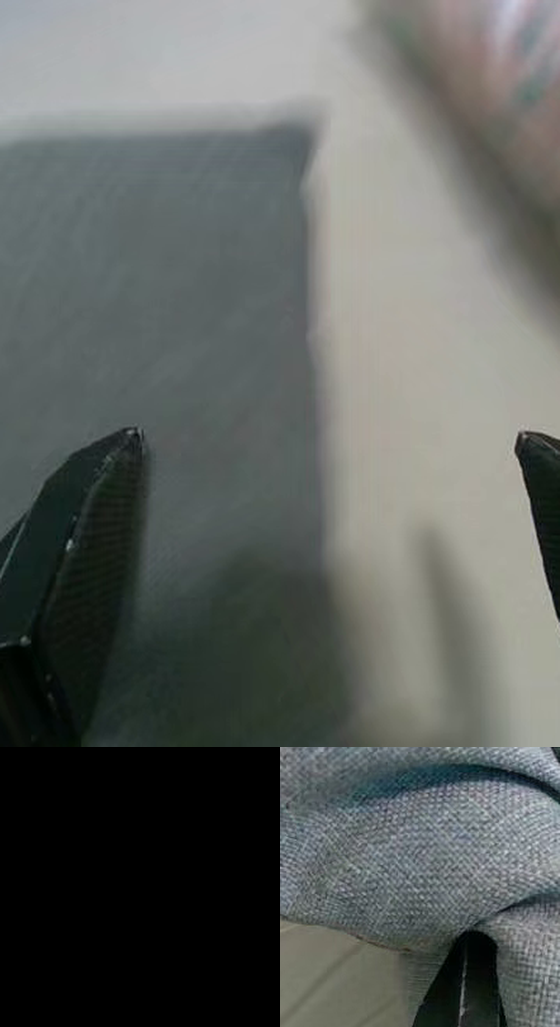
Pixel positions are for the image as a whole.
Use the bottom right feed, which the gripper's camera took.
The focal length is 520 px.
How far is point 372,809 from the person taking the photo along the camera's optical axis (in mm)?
76

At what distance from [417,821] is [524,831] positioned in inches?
0.61

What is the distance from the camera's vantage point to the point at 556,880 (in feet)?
0.233

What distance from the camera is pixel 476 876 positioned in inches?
2.87

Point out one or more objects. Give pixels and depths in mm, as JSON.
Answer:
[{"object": "grey fabric", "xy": [555, 979], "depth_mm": 66}]

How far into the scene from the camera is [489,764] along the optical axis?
74 mm

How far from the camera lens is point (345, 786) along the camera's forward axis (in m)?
0.074

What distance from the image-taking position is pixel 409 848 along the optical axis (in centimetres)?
7.6

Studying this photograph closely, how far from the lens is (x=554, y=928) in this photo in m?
0.070

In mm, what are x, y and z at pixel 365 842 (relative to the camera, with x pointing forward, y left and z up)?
(78, 8, 7)

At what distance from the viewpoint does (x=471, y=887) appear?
7.4 centimetres

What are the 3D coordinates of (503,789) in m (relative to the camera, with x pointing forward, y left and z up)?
(0.075, -0.012, 0.014)
